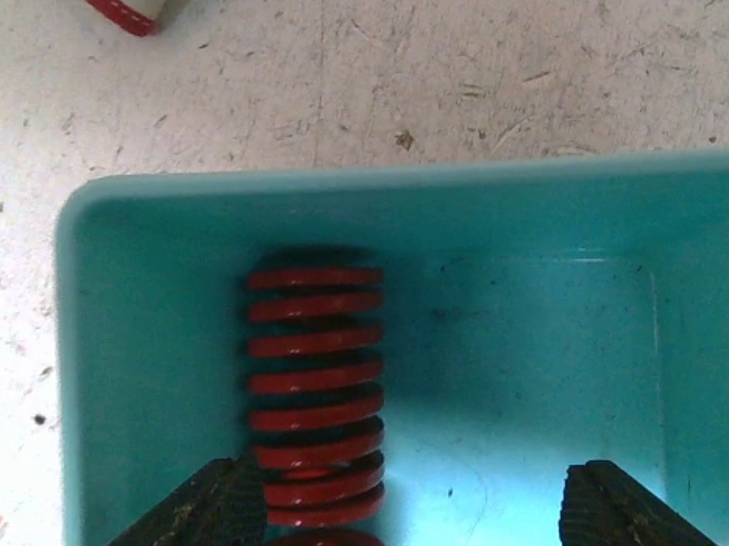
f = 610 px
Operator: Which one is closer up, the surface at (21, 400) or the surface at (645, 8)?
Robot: the surface at (645, 8)
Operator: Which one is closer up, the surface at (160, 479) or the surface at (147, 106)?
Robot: the surface at (160, 479)
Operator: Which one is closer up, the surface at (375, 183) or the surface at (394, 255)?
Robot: the surface at (375, 183)
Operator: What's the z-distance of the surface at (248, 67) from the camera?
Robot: The depth is 160mm.
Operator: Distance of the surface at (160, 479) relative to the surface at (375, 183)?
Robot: Looks like 63mm.
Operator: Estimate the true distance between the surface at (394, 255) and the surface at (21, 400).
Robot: 109mm
